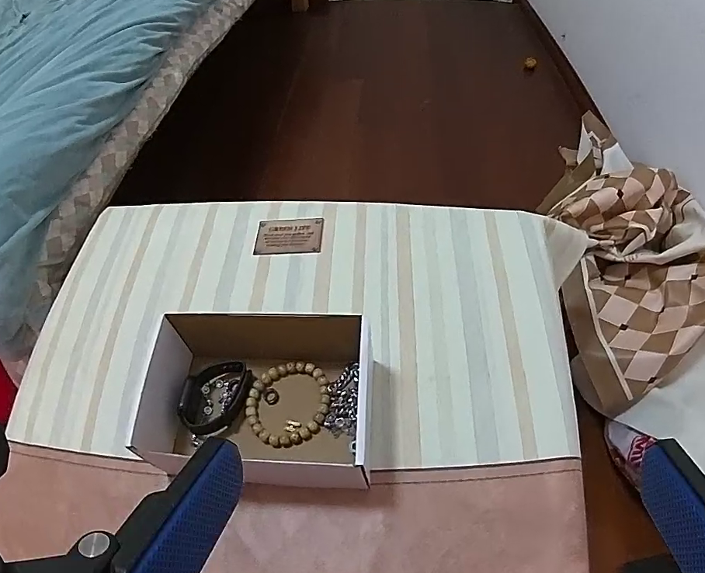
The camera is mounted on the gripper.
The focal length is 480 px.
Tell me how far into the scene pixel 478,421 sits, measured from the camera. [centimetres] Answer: Close to 37.6 centimetres.
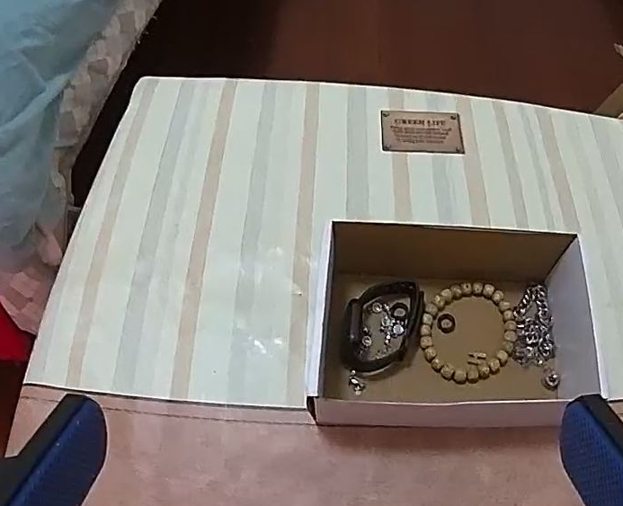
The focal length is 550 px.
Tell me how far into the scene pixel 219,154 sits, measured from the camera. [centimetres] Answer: Close to 48.3 centimetres.
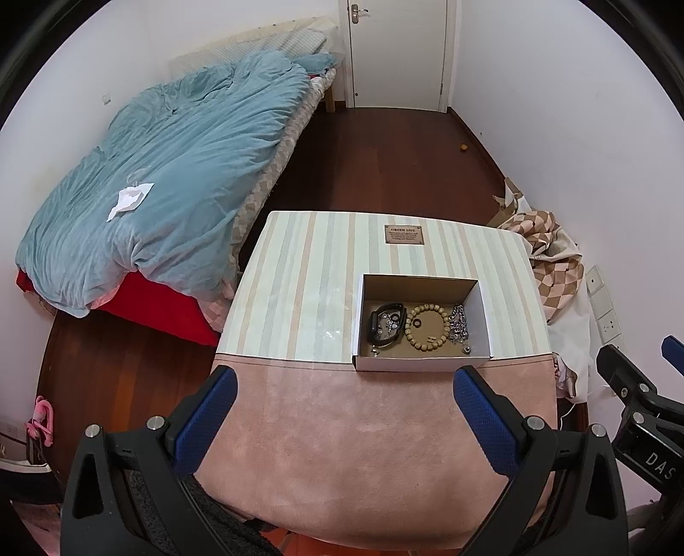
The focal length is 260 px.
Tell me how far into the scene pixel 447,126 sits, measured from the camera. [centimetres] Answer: Close to 172.7 centimetres.
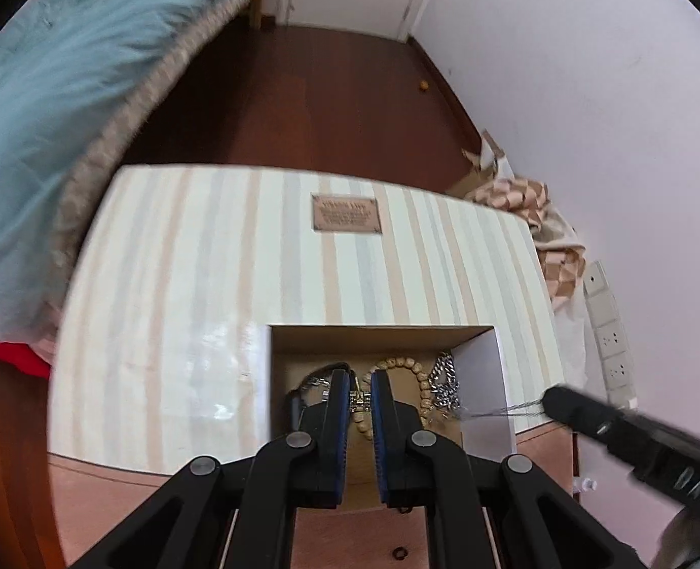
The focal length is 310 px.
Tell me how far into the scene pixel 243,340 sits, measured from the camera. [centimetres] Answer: Close to 24.9 centimetres.
